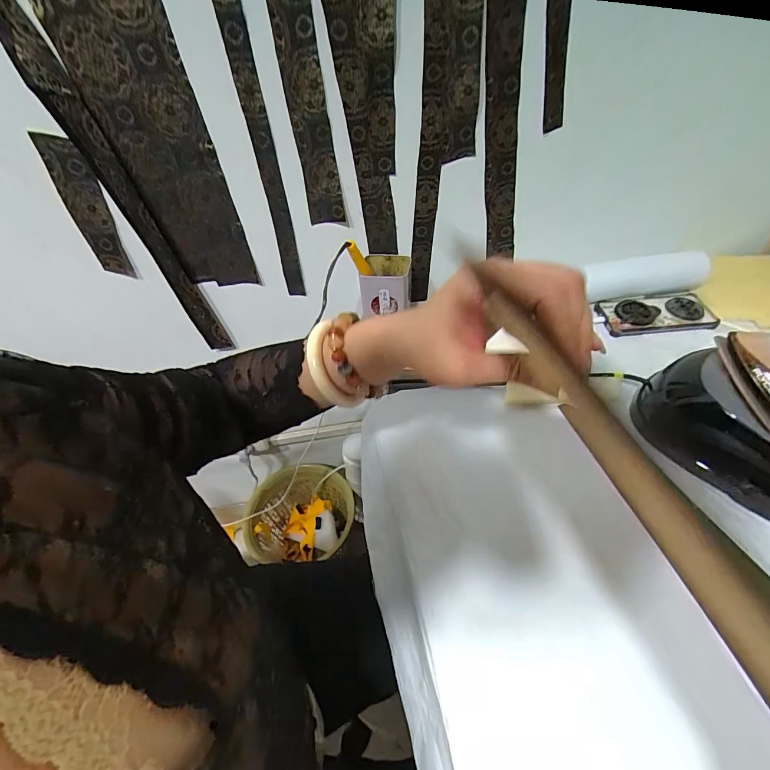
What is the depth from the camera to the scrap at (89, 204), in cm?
49.1
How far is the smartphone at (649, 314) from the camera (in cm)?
61.1
